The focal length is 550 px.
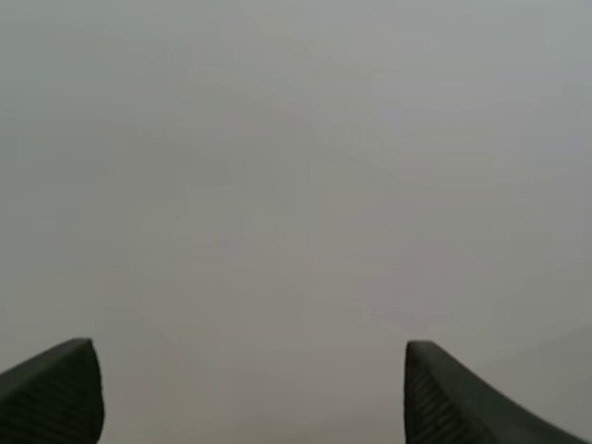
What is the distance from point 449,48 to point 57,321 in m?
0.36

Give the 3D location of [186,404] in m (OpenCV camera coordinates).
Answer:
(-0.093, 0.156, 0.473)

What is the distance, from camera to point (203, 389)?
46.1 cm

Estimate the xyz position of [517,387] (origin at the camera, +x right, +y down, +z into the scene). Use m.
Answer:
(0.164, 0.123, 0.403)

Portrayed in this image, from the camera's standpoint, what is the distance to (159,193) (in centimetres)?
38.1

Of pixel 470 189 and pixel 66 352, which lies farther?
pixel 470 189

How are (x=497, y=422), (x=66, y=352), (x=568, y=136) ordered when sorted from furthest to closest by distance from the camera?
(x=568, y=136) → (x=66, y=352) → (x=497, y=422)

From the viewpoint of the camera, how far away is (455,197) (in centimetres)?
34.4

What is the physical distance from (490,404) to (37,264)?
1.362ft

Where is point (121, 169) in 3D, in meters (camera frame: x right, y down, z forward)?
(-0.118, -0.036, 0.377)

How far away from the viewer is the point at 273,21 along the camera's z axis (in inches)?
12.40

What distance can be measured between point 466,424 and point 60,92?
1.150 ft

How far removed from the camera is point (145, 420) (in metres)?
0.49

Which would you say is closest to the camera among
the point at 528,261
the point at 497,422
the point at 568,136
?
the point at 497,422

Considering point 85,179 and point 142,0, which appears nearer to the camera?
point 142,0

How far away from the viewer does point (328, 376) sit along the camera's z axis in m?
0.43

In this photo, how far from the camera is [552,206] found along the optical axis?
1.097 ft

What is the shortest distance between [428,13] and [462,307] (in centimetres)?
19.7

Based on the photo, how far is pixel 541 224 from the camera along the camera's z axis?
0.34 meters

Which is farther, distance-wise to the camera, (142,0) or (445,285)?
(445,285)

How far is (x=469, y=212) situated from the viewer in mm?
346

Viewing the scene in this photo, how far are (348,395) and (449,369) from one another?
0.35 meters

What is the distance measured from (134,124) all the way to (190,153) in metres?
0.04
